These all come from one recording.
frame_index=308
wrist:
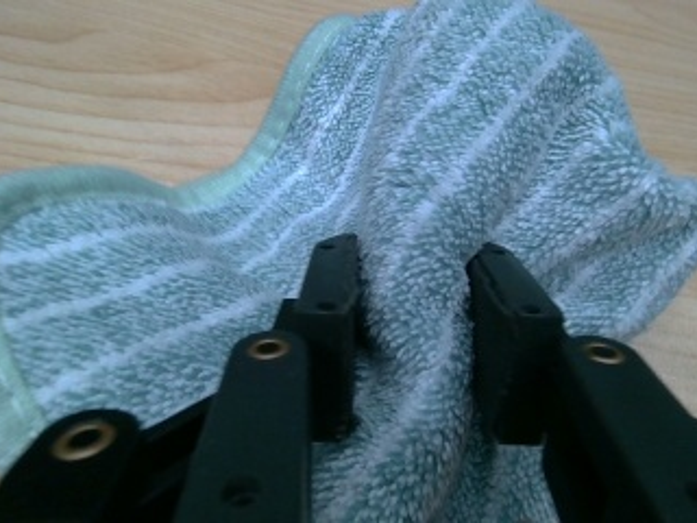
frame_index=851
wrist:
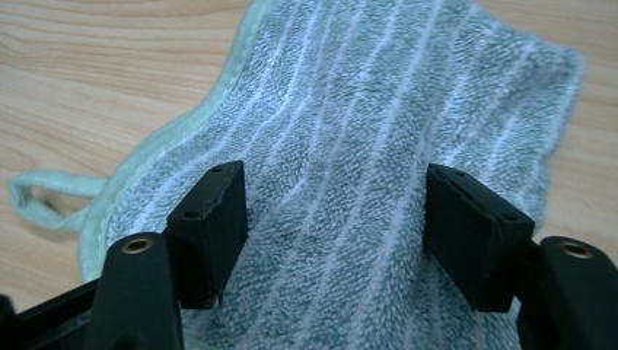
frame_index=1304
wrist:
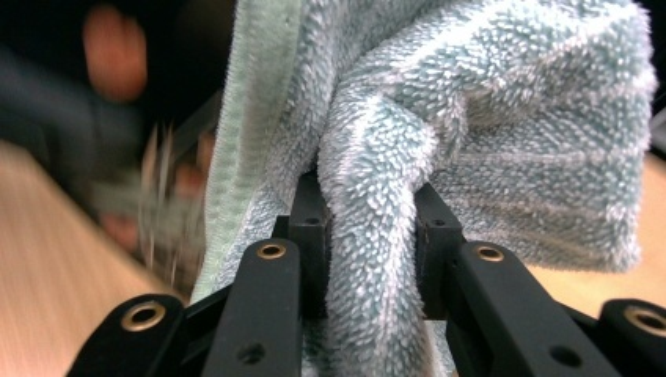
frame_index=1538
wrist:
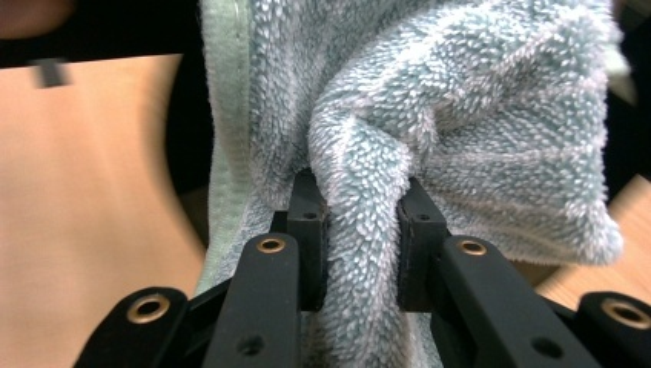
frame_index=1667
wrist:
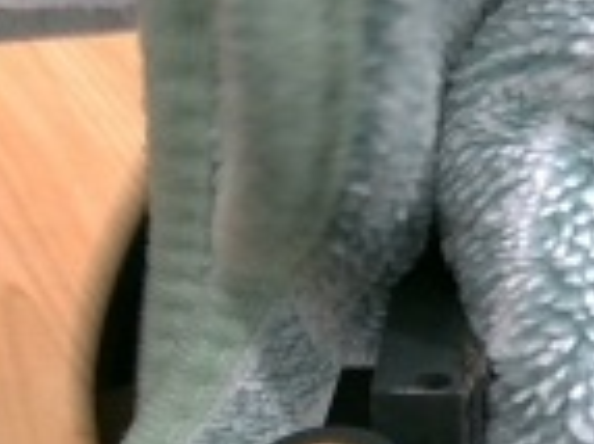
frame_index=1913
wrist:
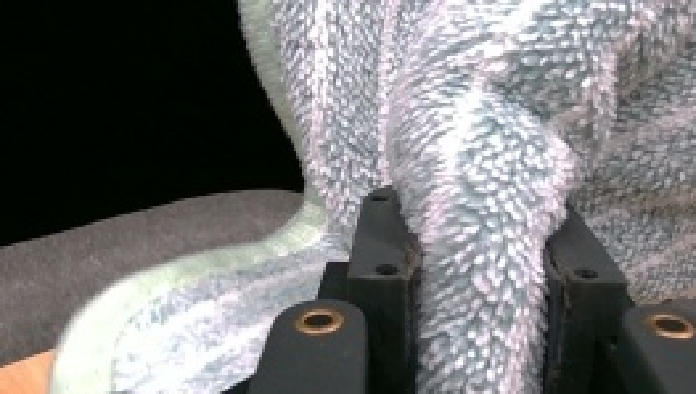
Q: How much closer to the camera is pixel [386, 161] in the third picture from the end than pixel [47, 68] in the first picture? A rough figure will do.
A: 10 cm
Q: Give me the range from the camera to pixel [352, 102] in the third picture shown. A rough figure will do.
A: 8 cm
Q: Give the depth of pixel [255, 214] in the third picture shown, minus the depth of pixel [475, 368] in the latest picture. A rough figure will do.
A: 2 cm
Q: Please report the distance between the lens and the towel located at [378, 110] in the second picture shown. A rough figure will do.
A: 11 cm
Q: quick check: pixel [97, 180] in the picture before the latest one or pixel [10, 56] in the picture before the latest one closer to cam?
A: Pixel [97, 180] in the picture before the latest one
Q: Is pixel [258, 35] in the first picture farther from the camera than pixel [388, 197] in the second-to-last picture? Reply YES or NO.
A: YES
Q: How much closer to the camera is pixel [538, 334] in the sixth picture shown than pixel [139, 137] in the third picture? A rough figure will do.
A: 2 cm
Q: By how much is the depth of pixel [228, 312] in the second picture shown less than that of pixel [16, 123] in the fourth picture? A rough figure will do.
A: 17 cm
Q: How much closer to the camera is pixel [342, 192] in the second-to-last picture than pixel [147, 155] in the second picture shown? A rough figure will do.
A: 3 cm
